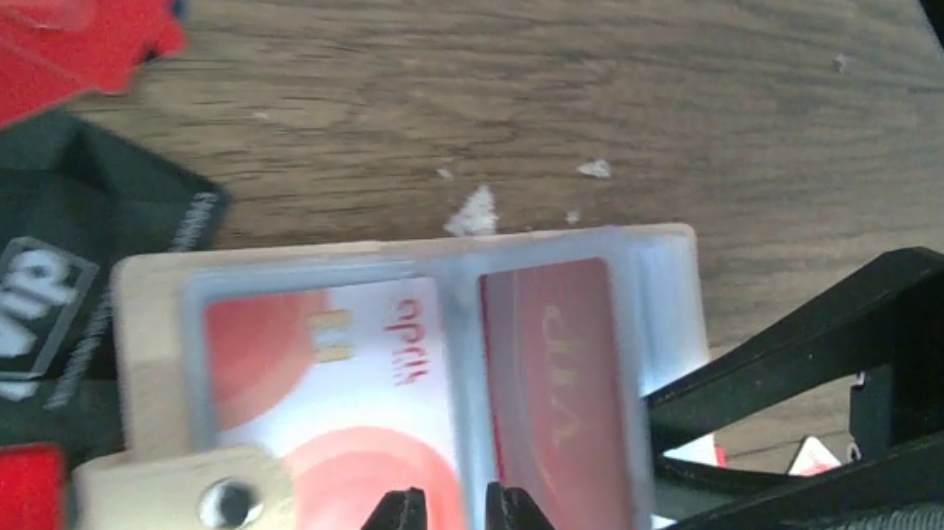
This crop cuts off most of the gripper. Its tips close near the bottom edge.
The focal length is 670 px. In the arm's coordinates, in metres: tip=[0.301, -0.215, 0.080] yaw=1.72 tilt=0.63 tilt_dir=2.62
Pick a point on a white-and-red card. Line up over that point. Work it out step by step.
White-and-red card: at (318, 383)
Spot straight below the gripper: (350, 453)
Offset right in the image ≈ -0.006 m
Offset up in the image ≈ 0.015 m
Image right, in the arm's axes = (cos(yaw), sin(yaw)) = (cos(1.72), sin(1.72)) = (-0.149, 0.989)
Image up, in the arm's axes = (-sin(yaw), cos(yaw)) = (-0.989, -0.149)
Move = offset right × image right + offset up × image up = -0.006 × (-0.149, 0.989) + 0.015 × (-0.989, -0.149) = (-0.014, -0.008) m
New position = tip + move = (0.301, -0.215) + (-0.014, -0.008) = (0.287, -0.223) m
Distance to move = √((-0.014)² + (-0.008)²) = 0.016 m
Lined up before moving (within 0.02 m)? 0.016 < 0.02, so yes
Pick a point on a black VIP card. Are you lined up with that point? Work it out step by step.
Black VIP card: at (55, 270)
Spot straight below the gripper: (350, 453)
Offset right in the image ≈ -0.059 m
Offset up in the image ≈ 0.040 m
Image right, in the arm's axes = (cos(yaw), sin(yaw)) = (cos(1.72), sin(1.72)) = (-0.149, 0.989)
Image up, in the arm's axes = (-sin(yaw), cos(yaw)) = (-0.989, -0.149)
Move = offset right × image right + offset up × image up = -0.059 × (-0.149, 0.989) + 0.040 × (-0.989, -0.149) = (-0.031, -0.064) m
New position = tip + move = (0.301, -0.215) + (-0.031, -0.064) = (0.270, -0.279) m
Distance to move = √((-0.031)² + (-0.064)²) = 0.071 m
Lined up (within 0.02 m)? 0.071 ≥ 0.02, so no
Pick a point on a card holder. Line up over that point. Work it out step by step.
Card holder: at (158, 313)
Spot straight below the gripper: (350, 453)
Offset right in the image ≈ -0.039 m
Offset up in the image ≈ 0.031 m
Image right, in the arm's axes = (cos(yaw), sin(yaw)) = (cos(1.72), sin(1.72)) = (-0.149, 0.989)
Image up, in the arm's axes = (-sin(yaw), cos(yaw)) = (-0.989, -0.149)
Move = offset right × image right + offset up × image up = -0.039 × (-0.149, 0.989) + 0.031 × (-0.989, -0.149) = (-0.025, -0.043) m
New position = tip + move = (0.301, -0.215) + (-0.025, -0.043) = (0.276, -0.258) m
Distance to move = √((-0.025)² + (-0.043)²) = 0.050 m
Lined up before moving (within 0.02 m)? 0.050 ≥ 0.02, so no
